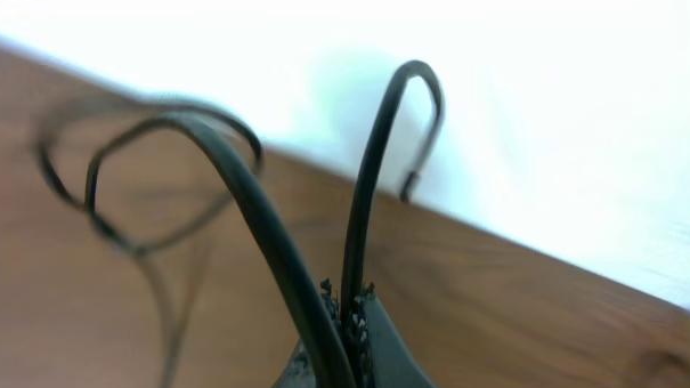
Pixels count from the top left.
The depth of the spot at (x=237, y=82) is thirty-three centimetres.
From where the picture was taken, the spot at (x=404, y=289) is about thirty-eight centimetres away.
The depth of the spot at (x=354, y=330) is eight centimetres.
The spot at (x=416, y=65) has a depth from the camera of twenty-six centimetres.
The spot at (x=193, y=372) sits twenty-eight centimetres from the camera.
Looking through the camera, the spot at (x=425, y=65) is about twenty-seven centimetres away.
The distance between the lens and the spot at (x=289, y=50) is twenty-nine centimetres.
